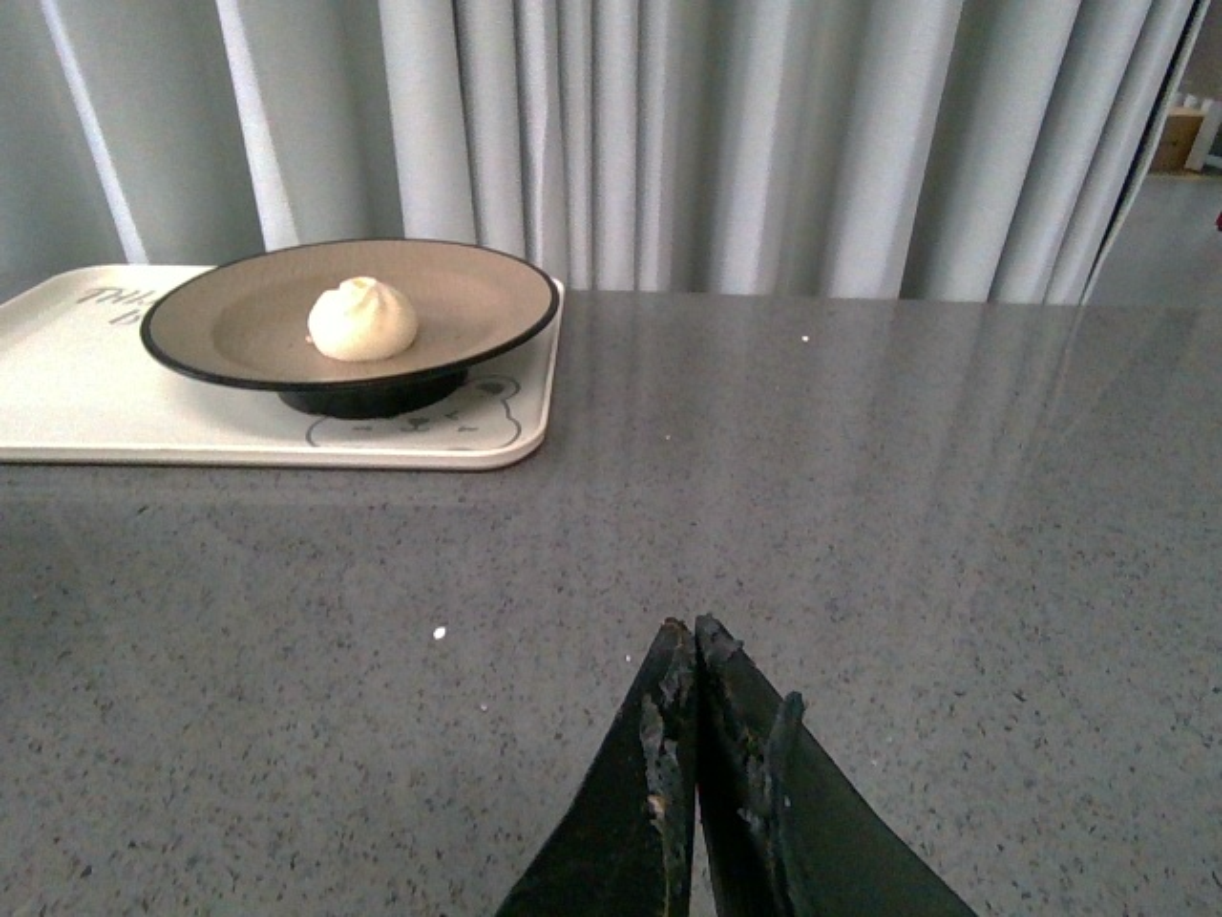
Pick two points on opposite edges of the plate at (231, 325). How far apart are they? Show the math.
Real size ~ 21.5 cm
Edge pixels: (142, 327), (543, 327)
Size in the image = 543 - 142 = 401 px
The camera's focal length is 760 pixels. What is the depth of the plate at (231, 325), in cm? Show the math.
Distance = focal length * real size / size in the image = 760 * 21.5 / 401 = 40.7 cm
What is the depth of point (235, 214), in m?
0.632
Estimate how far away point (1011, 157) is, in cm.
55.3
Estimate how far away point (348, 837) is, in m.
0.218
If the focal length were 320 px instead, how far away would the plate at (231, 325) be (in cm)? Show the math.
Distance = focal length * real size / size in the image = 320 * 21.5 / 401 = 17.2 cm
